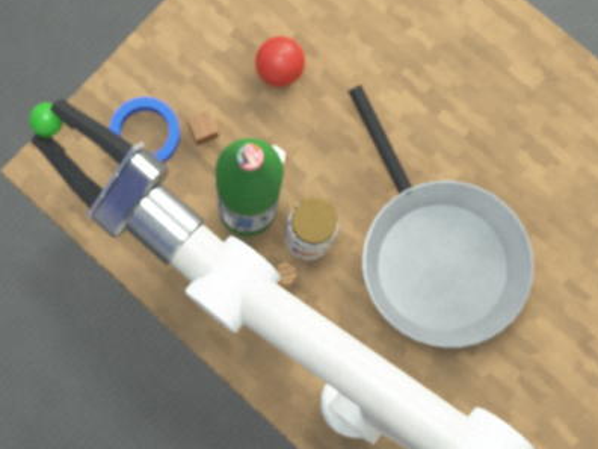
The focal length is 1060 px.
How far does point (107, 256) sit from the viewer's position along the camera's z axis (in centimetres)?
156.3

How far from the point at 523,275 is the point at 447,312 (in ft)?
0.38

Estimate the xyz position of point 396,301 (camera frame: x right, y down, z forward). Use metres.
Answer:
(0.141, 0.113, 1.572)

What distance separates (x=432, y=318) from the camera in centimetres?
157.1

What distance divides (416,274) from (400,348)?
0.363 ft

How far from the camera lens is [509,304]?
155.9 centimetres

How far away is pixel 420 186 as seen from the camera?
156.4cm

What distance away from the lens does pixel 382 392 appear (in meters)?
1.13

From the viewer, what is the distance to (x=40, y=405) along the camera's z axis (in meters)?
2.42

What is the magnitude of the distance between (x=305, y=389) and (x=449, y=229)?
31.7 cm

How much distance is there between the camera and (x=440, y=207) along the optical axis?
1602 mm

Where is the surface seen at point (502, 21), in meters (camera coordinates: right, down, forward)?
(0.305, -0.306, 1.665)

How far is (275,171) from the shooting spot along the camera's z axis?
134.1cm

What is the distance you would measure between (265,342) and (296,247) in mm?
156

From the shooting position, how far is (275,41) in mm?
1572

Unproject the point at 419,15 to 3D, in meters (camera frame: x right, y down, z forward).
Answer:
(0.181, -0.317, 1.659)
